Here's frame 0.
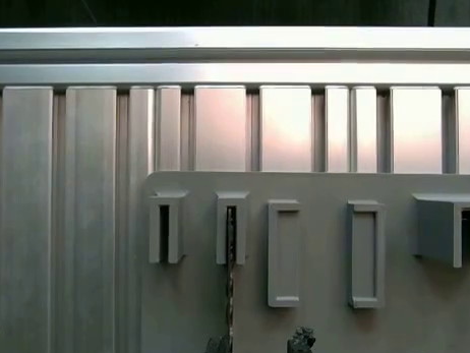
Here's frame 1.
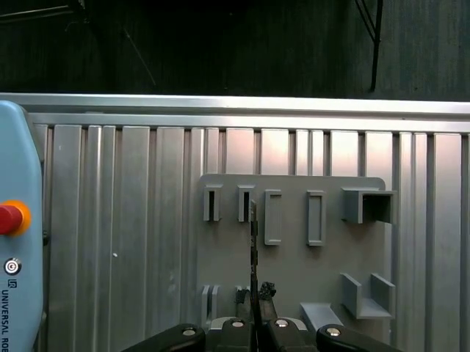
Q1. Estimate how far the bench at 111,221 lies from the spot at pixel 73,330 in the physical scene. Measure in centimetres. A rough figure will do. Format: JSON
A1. {"answer_cm": 13}

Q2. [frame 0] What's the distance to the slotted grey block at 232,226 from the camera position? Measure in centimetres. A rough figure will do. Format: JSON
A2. {"answer_cm": 22}

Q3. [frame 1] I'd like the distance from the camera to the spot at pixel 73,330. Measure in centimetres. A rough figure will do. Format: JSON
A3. {"answer_cm": 33}

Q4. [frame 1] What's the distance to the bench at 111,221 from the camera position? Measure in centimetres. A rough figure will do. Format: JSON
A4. {"answer_cm": 33}

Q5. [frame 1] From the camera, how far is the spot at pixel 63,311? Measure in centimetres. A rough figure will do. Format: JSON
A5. {"answer_cm": 33}

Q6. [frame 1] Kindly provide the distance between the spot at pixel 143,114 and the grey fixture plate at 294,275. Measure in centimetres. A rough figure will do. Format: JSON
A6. {"answer_cm": 25}

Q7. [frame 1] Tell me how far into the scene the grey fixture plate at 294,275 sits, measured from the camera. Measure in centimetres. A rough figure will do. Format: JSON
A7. {"answer_cm": 32}

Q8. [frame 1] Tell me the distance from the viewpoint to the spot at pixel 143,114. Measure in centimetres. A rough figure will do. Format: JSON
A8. {"answer_cm": 34}

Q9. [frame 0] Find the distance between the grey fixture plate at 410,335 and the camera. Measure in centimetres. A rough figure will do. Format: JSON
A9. {"answer_cm": 24}

